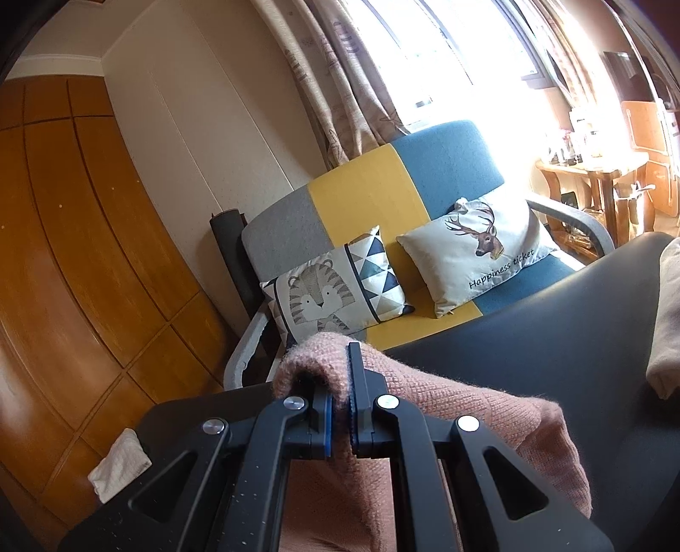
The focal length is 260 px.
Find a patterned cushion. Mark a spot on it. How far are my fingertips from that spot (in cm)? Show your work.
Where the fingertips would meet: at (337, 358), depth ≈ 12.9 cm
Patterned cushion: at (348, 290), depth ≈ 88.9 cm
Forward = object depth - fingertip depth = 88.9 - 12.9 = 76.0 cm
Right of the fingertips ≈ 4.4 cm
Down from the fingertips ≈ -2.2 cm
Total distance = sqrt(forward^2 + right^2 + down^2) = sqrt(76.0^2 + 4.4^2 + (-2.2)^2) = 76.2 cm
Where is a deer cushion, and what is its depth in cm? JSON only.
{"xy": [463, 254], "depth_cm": 74.5}
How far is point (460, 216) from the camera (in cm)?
78.8
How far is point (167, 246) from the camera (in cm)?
128.1
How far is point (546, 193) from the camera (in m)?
0.955
